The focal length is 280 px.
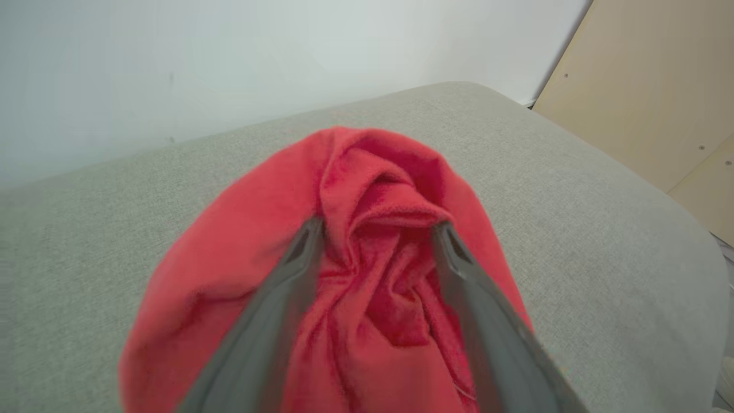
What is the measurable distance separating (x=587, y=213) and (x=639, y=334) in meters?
0.13

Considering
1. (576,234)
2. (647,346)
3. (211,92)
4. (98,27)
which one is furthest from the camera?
(211,92)

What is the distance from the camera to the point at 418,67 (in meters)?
0.67

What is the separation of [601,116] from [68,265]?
1132 millimetres

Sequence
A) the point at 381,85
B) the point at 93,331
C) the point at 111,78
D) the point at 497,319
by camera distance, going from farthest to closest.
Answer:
the point at 381,85
the point at 111,78
the point at 93,331
the point at 497,319

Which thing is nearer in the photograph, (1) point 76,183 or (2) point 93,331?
(2) point 93,331

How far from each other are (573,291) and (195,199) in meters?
0.32

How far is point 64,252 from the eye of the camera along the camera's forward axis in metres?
0.17

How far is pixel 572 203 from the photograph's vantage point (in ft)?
0.98

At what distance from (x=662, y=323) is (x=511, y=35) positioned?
34.13 inches

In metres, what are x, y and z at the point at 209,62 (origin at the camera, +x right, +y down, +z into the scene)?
(-0.231, -0.227, 0.395)

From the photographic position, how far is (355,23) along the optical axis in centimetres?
49.8

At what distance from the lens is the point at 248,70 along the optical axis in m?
0.44

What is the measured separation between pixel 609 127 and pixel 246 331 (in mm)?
1059

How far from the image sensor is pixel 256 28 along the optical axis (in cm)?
40.6

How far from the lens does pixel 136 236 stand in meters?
0.19

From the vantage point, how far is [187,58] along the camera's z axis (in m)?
0.38

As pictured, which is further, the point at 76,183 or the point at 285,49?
the point at 285,49

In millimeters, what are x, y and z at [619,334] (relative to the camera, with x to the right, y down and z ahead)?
(199, 92, 213)

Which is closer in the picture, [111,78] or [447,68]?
[111,78]

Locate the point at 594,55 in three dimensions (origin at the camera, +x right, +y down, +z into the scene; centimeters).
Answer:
(65.8, -47.4, 78.2)

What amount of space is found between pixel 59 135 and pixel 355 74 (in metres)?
0.48

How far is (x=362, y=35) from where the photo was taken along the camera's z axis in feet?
1.71
